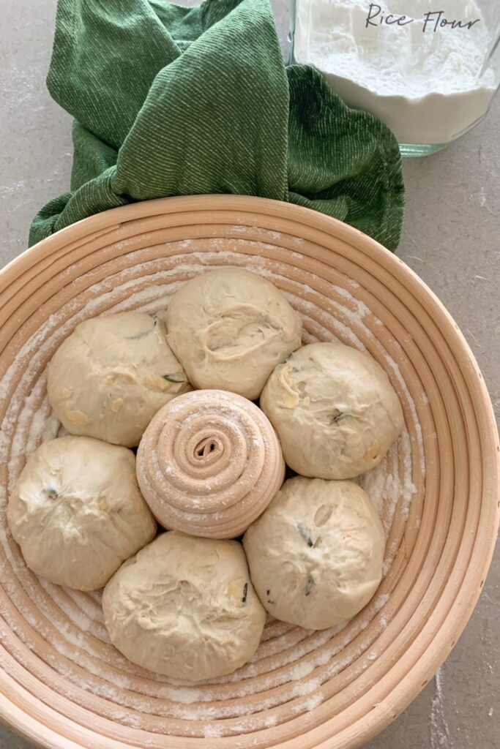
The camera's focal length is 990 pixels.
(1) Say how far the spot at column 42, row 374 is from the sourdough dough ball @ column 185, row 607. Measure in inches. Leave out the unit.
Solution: 7.1
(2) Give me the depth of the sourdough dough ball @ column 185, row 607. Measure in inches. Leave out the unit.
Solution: 22.6
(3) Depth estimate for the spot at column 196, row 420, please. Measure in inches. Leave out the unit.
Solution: 22.3
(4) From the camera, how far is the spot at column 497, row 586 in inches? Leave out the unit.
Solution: 27.1
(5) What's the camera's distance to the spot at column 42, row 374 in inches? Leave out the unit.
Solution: 25.2
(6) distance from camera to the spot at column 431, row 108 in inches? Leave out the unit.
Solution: 25.8
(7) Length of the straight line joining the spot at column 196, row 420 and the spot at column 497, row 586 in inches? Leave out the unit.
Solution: 10.4
